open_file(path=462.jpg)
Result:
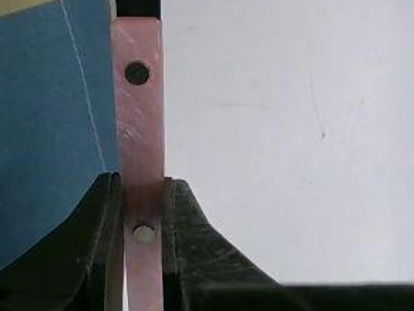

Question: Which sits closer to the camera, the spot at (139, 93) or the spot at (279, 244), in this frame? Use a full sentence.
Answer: Looking at the spot at (139, 93) and the spot at (279, 244), what sits nearer the lens is the spot at (139, 93).

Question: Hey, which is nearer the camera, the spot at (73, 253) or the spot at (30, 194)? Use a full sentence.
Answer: In the comparison between the spot at (73, 253) and the spot at (30, 194), the closer to the camera is the spot at (73, 253).

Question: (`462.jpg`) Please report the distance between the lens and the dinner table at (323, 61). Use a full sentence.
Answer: Looking through the camera, the dinner table at (323, 61) is about 29.3 centimetres away.

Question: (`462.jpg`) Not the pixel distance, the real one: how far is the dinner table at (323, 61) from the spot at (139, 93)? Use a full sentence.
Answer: The vector from the dinner table at (323, 61) to the spot at (139, 93) has a length of 18.6 centimetres.

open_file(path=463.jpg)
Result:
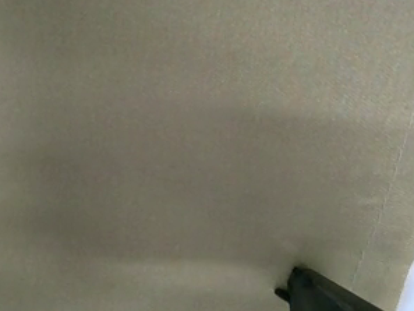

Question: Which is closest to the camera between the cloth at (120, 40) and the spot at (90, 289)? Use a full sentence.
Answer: Weighing the cloth at (120, 40) against the spot at (90, 289) for camera distance, the nearer is the cloth at (120, 40).

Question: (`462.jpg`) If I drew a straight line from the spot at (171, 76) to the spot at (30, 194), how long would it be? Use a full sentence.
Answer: The spot at (30, 194) lies at a distance from the spot at (171, 76) of about 7.4 centimetres.

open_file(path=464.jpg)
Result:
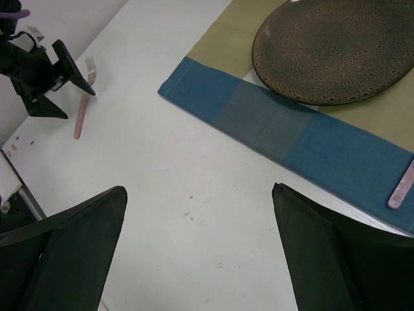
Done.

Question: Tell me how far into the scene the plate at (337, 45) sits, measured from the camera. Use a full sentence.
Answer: Measured from the camera, the plate at (337, 45) is 39.6 centimetres away.

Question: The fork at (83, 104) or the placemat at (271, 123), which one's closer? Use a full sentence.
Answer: When the placemat at (271, 123) and the fork at (83, 104) are compared by distance to the camera, the closer is the placemat.

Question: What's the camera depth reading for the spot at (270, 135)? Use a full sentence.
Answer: Measured from the camera, the spot at (270, 135) is 38.5 centimetres away.

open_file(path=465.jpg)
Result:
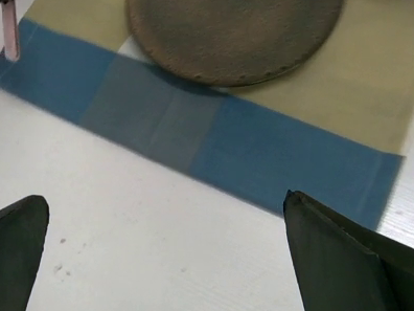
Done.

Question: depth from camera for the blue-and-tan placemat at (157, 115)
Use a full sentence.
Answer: Looking through the camera, the blue-and-tan placemat at (157, 115) is about 44.0 centimetres away.

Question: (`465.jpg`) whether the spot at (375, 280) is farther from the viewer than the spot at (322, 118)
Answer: No.

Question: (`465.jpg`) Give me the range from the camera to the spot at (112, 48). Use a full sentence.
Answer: The camera is separated from the spot at (112, 48) by 47.5 centimetres.

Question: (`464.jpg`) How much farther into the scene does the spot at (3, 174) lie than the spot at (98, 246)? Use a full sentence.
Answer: The depth offset of the spot at (3, 174) relative to the spot at (98, 246) is 47.2 centimetres.

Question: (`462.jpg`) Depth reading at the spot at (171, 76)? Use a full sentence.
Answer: In camera coordinates, the spot at (171, 76) has a depth of 22.6 centimetres.

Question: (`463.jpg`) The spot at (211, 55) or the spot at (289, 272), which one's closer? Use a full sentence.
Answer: Of the spot at (289, 272) and the spot at (211, 55), the camera is closer to the spot at (211, 55).

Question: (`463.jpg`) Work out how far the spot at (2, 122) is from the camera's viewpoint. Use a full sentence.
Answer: The distance between the lens and the spot at (2, 122) is 13.2 centimetres.

